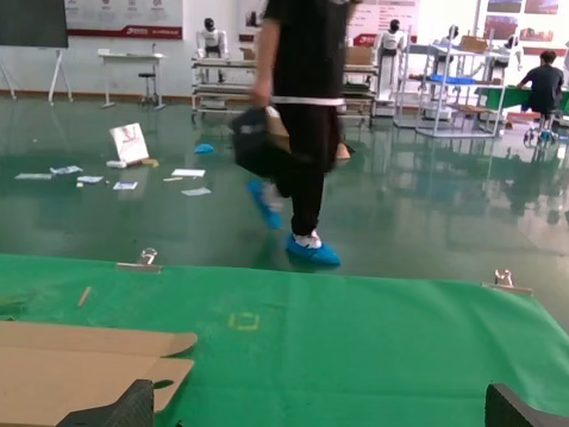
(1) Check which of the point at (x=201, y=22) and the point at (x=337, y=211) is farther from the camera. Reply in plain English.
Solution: The point at (x=201, y=22), I'd say.
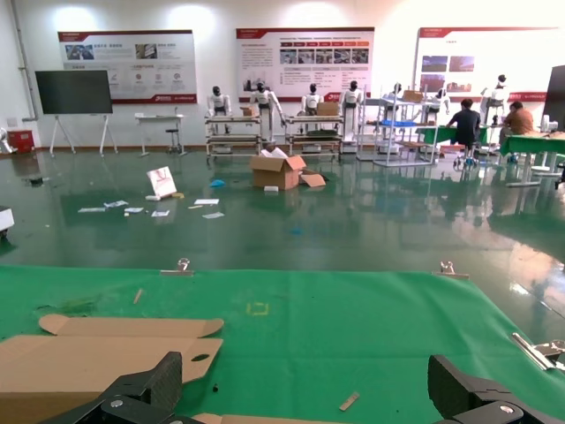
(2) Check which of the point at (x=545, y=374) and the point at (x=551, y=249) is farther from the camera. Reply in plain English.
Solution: The point at (x=551, y=249), I'd say.
